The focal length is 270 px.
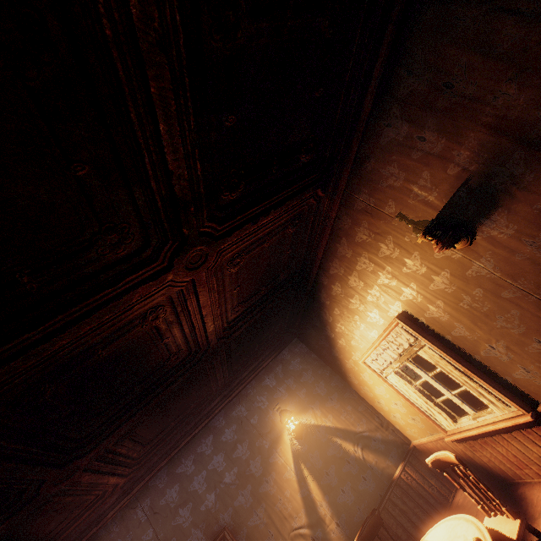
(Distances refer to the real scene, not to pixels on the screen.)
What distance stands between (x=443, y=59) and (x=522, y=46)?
45cm

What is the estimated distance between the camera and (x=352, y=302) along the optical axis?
163 inches

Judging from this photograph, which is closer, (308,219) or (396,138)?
(396,138)

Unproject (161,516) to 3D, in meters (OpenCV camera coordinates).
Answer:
(-1.67, 3.77, 4.15)

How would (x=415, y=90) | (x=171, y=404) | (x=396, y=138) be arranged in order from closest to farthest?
(x=415, y=90), (x=396, y=138), (x=171, y=404)

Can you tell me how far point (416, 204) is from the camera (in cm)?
269

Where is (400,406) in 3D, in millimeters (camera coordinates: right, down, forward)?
(2256, 2359, 4703)

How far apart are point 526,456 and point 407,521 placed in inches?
86.4

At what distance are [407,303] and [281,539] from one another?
4022 mm

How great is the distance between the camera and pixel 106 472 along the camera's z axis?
347 cm

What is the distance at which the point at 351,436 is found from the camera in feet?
16.5

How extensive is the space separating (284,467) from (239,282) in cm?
367

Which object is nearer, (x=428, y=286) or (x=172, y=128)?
(x=172, y=128)

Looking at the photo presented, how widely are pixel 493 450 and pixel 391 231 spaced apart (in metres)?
3.35

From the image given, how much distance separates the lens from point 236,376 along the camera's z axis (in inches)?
206

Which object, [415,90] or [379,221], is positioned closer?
[415,90]

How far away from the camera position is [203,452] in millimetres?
4695

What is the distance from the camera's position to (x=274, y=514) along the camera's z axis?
4.26 metres

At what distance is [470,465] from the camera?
4141mm

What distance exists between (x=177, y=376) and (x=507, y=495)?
15.4 ft

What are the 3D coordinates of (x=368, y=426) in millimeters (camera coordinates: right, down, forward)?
(1874, 2968, 5148)

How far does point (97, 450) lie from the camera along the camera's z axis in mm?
2957

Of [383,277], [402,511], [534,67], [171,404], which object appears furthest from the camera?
[402,511]
